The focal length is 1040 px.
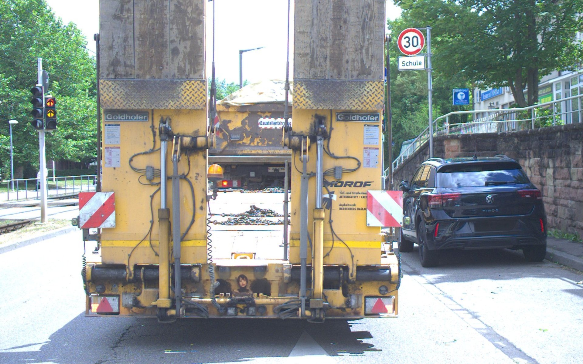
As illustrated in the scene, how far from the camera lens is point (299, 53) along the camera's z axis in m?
8.03

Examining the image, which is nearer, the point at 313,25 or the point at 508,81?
the point at 313,25

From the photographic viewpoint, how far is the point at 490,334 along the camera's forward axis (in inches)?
363

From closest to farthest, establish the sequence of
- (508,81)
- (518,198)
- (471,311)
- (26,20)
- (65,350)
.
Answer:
1. (65,350)
2. (471,311)
3. (518,198)
4. (508,81)
5. (26,20)

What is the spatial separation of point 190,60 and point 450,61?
17.8 m

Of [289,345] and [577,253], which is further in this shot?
[577,253]

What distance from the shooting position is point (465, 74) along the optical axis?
83.8 feet

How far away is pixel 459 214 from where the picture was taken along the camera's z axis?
14.4 meters

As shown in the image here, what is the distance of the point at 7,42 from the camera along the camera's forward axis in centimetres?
6430

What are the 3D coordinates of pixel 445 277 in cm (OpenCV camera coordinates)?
(209, 133, 1400)

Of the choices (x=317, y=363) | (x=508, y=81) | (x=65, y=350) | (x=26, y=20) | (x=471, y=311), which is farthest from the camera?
(x=26, y=20)

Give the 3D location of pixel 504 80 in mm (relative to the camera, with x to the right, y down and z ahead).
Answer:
(5183, -2335, 25087)

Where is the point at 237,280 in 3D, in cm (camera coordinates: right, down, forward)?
(-43, 83, 850)

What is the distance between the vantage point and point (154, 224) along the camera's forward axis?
822 centimetres

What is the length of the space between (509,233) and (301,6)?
711 cm

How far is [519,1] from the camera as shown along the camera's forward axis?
2378cm

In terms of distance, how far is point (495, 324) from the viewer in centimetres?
972

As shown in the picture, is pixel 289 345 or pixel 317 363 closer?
pixel 317 363

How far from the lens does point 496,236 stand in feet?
47.0

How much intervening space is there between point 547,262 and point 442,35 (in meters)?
12.7

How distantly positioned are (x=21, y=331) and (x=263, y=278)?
243cm

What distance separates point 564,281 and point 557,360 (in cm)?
507

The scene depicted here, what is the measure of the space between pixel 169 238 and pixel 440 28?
19140 mm
